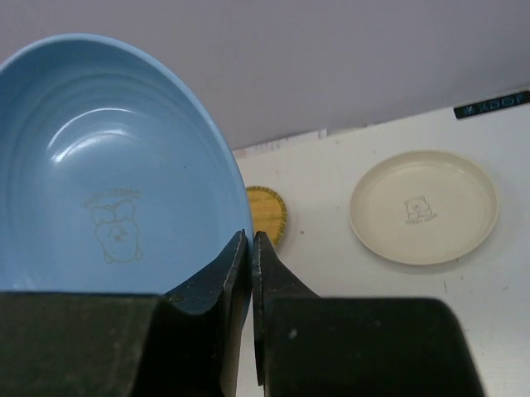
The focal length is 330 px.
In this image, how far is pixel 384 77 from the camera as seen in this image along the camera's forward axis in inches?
22.76

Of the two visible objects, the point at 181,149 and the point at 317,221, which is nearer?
the point at 181,149

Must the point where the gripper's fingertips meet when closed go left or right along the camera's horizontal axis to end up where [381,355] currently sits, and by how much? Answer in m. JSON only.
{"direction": "right", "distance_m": 0.018}

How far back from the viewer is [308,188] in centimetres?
60.6

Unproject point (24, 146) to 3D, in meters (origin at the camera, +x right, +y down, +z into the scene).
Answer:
(-0.149, -0.035, 0.198)

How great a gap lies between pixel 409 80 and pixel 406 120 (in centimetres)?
7.1

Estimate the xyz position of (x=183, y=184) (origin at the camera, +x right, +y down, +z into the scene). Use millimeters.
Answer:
(-45, -11, 179)

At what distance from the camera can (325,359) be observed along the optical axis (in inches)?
1.22

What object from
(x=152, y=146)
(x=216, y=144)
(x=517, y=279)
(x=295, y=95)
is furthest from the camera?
(x=295, y=95)

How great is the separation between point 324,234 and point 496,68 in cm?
40.0

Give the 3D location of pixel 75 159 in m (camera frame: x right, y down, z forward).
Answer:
(-0.116, -0.027, 0.197)

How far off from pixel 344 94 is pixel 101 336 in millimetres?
649

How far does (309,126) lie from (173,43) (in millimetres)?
310

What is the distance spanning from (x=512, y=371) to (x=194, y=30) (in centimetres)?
64.5

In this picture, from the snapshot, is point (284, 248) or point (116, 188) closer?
point (116, 188)

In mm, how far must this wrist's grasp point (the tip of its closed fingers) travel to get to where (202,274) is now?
58

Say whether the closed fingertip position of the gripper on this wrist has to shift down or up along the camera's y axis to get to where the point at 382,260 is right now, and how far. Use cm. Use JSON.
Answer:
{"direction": "down", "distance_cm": 6.6}

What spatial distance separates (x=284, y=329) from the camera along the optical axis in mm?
33

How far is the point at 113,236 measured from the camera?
0.194m

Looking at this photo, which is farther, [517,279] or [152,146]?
[517,279]

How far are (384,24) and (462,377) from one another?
1.914 feet

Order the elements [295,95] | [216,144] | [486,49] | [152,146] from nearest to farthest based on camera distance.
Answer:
[216,144]
[152,146]
[486,49]
[295,95]

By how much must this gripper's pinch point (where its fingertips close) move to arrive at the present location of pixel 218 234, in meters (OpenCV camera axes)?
(-0.019, 0.000, 0.023)

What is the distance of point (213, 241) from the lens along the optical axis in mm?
174

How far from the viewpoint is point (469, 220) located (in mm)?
441

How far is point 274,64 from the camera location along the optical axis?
0.585 metres

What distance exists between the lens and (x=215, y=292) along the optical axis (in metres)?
0.078
